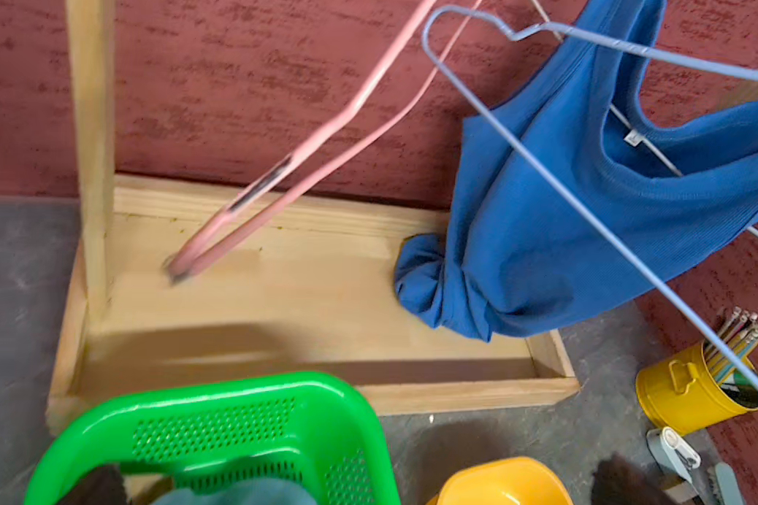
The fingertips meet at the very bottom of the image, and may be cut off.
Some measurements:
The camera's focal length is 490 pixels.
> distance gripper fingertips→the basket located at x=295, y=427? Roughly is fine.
41 centimeters away.
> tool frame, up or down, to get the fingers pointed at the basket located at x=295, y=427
It's down in the gripper's frame.
